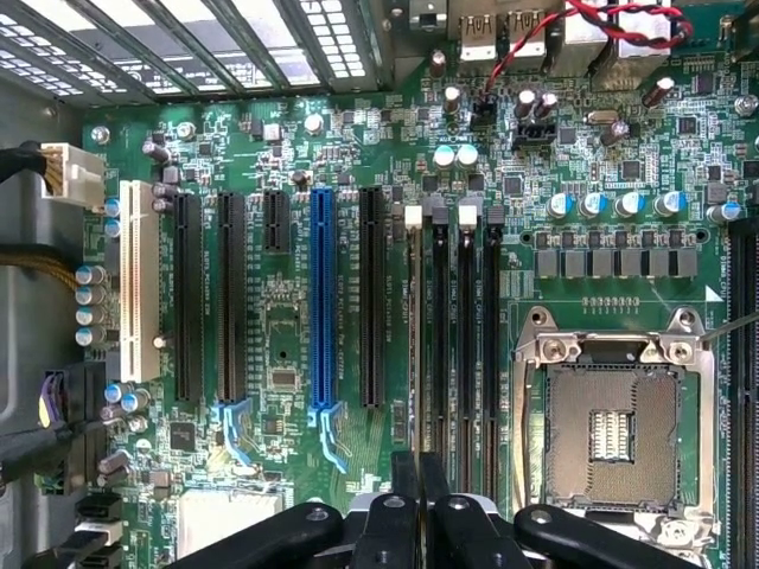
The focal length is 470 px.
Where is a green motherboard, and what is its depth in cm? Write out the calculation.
Pixel: (439, 376)
Opposite edges: (160, 309), (727, 309)
Size in pixels = 727 - 160 = 567 px
Actual size ≈ 23.6 cm
Distance from the camera = focal length · actual size / size in pixels = 470 · 23.6 / 567 = 19.6 cm
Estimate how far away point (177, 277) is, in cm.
20.0
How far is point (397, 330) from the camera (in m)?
0.198
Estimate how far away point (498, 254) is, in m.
0.188
